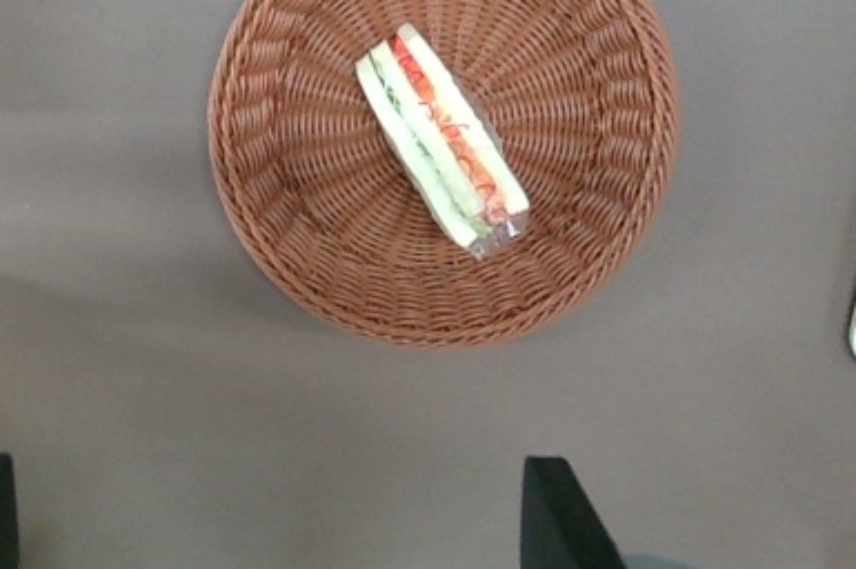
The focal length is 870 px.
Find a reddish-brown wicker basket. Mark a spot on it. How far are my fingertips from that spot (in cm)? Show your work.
Where the fingertips would meet: pixel (275, 470), depth ≈ 16.3 cm
Reddish-brown wicker basket: pixel (543, 25), depth ≈ 56.5 cm
Ahead = object depth − fingertip depth = 56.5 − 16.3 = 40.2 cm
Right of the fingertips ≈ 14.6 cm
Down from the fingertips ≈ -16.3 cm
Total distance = √(ahead² + right² + down²) = √(40.2² + 14.6² + (-16.3)²) = 45.8 cm
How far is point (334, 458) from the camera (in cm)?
66.1
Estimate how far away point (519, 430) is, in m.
0.65
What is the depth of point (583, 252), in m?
0.57
